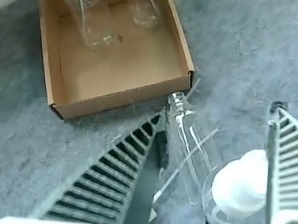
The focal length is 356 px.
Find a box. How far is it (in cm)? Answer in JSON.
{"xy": [57, 68], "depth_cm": 41.0}
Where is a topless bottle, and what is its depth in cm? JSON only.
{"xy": [183, 139], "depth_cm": 38.1}
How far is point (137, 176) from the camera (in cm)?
10.2
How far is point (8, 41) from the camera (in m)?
0.45
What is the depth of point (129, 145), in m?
0.11
